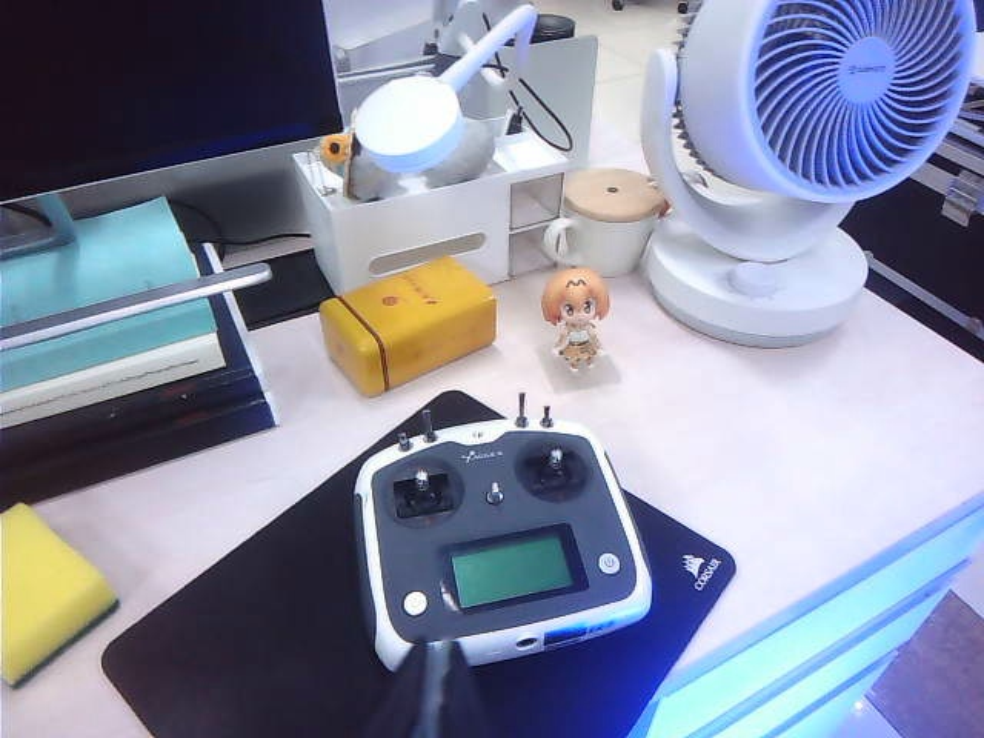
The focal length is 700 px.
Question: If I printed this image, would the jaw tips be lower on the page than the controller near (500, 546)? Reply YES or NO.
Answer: YES.

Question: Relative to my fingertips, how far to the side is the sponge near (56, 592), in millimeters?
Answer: 265 millimeters left, roughly.

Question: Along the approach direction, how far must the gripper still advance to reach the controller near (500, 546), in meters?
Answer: 0.258 meters.

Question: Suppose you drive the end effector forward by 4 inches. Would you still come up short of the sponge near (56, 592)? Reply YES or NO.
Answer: YES

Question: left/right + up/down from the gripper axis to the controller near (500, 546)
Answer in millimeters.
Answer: Move 4 millimeters right and 222 millimeters down.

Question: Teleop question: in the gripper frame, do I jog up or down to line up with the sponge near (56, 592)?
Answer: You'd move down.

